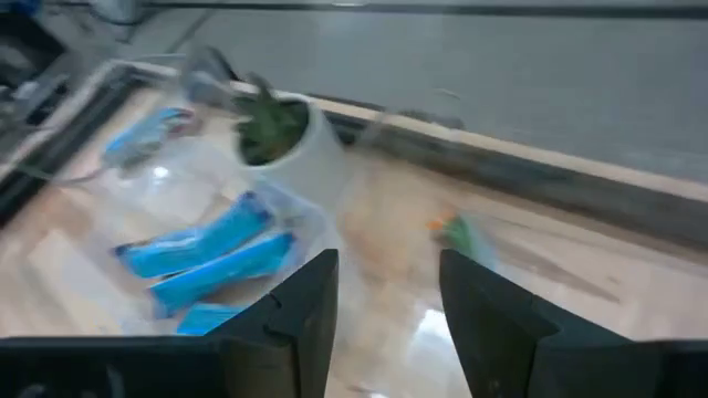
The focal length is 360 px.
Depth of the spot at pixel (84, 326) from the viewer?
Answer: 13.3 inches
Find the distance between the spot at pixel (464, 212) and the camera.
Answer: 10.1 inches
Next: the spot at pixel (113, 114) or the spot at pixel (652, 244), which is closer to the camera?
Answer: The spot at pixel (652, 244)
